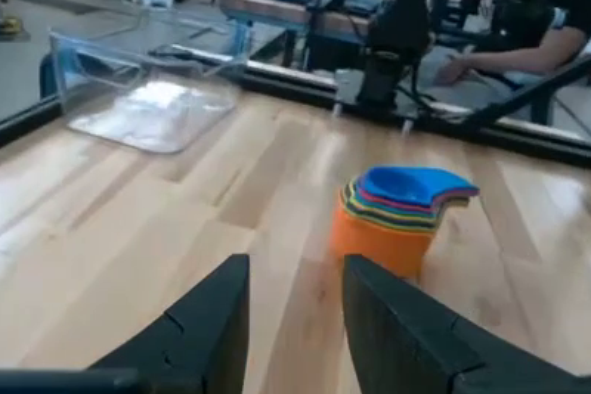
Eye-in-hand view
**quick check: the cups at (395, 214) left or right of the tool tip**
right

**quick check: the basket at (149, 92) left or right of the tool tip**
left

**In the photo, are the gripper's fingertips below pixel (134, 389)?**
no

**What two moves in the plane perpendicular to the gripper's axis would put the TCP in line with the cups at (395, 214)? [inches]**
right by 3.6 in; down by 3.2 in

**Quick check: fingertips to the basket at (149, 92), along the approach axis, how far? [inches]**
16.0 in

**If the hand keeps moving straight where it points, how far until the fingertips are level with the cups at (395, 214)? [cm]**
23.5 cm

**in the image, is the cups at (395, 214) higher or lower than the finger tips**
higher

